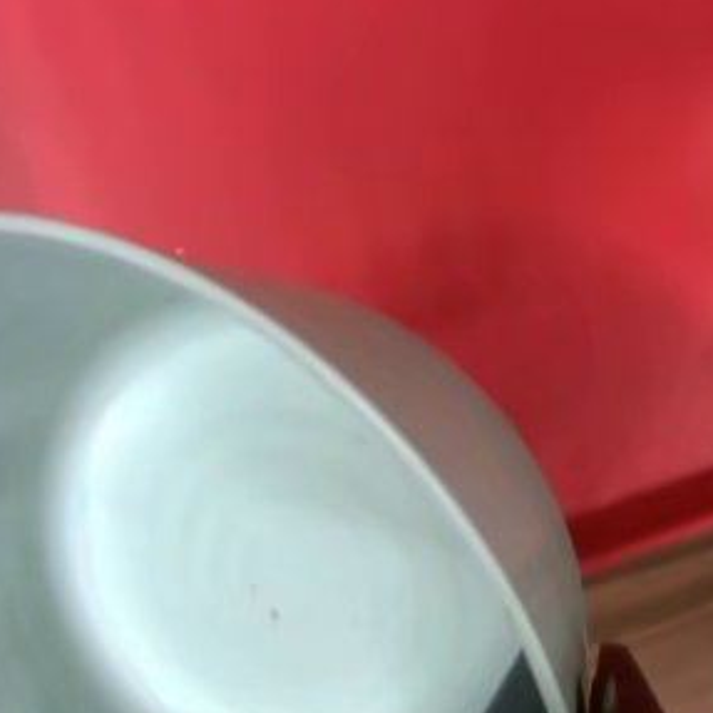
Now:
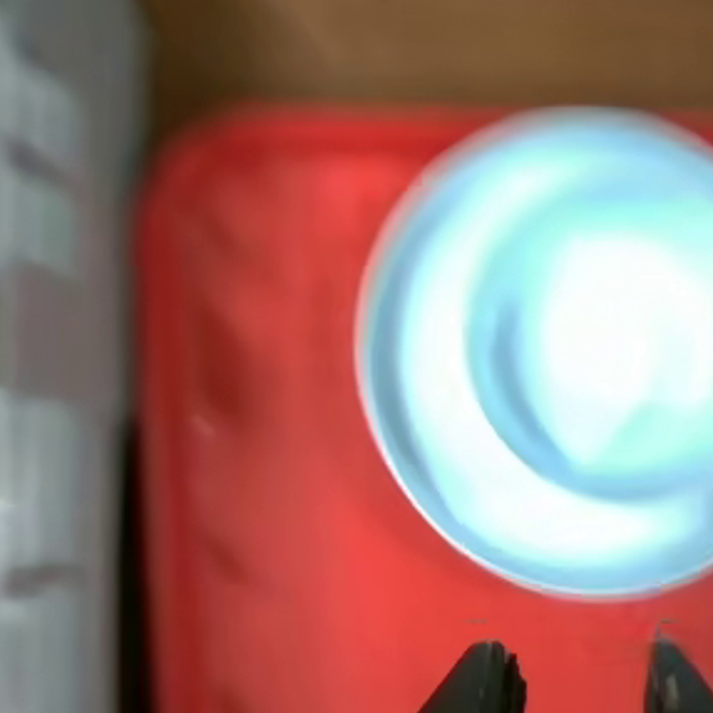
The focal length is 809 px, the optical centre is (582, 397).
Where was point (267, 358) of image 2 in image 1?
out of view
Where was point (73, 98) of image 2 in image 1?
out of view
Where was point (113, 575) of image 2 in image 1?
out of view
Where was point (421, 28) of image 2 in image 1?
out of view
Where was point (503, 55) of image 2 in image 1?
out of view
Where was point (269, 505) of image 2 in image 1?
out of view
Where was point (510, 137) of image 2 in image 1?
out of view
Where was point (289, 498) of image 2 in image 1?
out of view
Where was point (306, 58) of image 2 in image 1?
out of view
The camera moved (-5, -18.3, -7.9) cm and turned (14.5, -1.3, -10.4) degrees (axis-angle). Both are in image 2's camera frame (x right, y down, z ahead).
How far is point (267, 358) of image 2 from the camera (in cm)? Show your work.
In image 1: out of view, so can't triangulate
Depth ≈ 29.6 cm
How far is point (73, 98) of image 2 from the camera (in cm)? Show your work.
In image 1: out of view, so can't triangulate
Depth ≈ 23.9 cm
